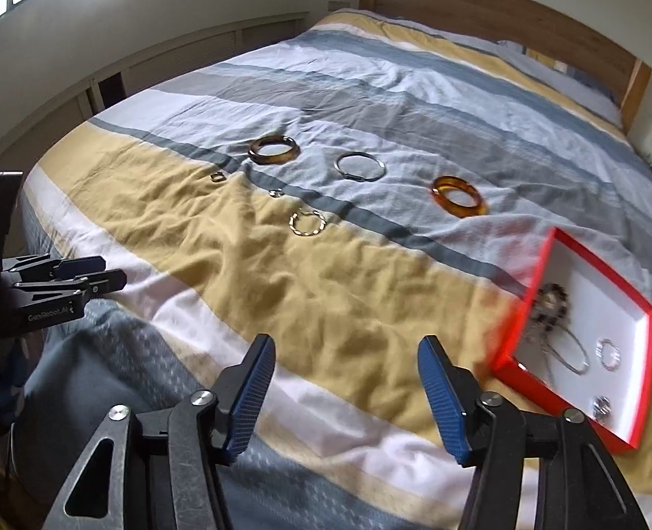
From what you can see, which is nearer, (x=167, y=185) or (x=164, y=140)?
(x=167, y=185)

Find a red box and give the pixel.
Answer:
(649, 335)

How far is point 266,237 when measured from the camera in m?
0.303

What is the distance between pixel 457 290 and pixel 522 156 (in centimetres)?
38.6

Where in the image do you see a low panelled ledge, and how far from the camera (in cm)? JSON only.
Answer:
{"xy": [146, 60], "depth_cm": 98.3}

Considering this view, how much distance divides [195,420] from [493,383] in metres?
0.247

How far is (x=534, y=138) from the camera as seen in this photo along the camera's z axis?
0.521 m

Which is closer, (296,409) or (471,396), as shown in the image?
(471,396)

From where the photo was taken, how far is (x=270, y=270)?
27.2 cm

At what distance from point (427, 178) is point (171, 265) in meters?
0.344

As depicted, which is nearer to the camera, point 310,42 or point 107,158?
point 107,158

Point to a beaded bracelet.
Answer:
[550,303]

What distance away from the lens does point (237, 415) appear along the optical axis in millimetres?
72

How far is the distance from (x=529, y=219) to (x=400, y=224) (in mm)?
200

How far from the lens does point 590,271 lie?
0.268 m

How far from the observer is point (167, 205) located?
349mm

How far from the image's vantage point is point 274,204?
13.40 inches

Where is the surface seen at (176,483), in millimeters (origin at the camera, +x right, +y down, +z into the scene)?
(-33, 46, 45)

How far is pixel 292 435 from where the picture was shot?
0.190 meters

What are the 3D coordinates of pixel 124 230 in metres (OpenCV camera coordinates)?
(-0.259, -0.043, 0.315)
